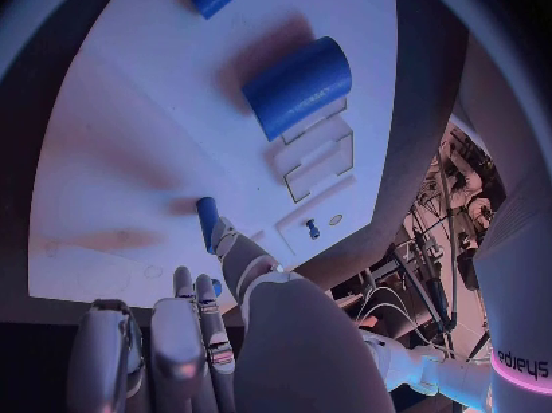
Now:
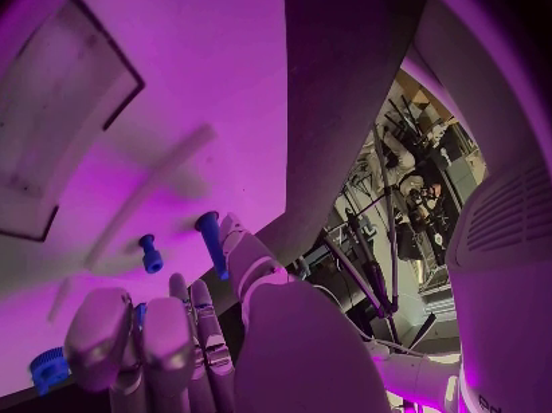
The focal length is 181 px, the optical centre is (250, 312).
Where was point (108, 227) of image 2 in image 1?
[297, 210]
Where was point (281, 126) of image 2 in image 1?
[377, 176]
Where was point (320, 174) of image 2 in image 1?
[394, 200]
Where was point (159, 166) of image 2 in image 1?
[328, 189]
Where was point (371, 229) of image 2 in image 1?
[437, 251]
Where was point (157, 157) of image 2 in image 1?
[330, 185]
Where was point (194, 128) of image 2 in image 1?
[345, 176]
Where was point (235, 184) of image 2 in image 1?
[351, 203]
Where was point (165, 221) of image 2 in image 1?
[319, 216]
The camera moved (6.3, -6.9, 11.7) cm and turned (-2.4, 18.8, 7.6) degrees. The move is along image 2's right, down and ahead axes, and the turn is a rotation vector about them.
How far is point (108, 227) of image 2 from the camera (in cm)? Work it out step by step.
In image 1: (297, 210)
Lens distortion: too large to triangulate
Depth ≈ 8.6 cm
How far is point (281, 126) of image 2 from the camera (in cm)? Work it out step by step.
In image 1: (377, 176)
Lens distortion: too large to triangulate
Depth ≈ 10.2 cm
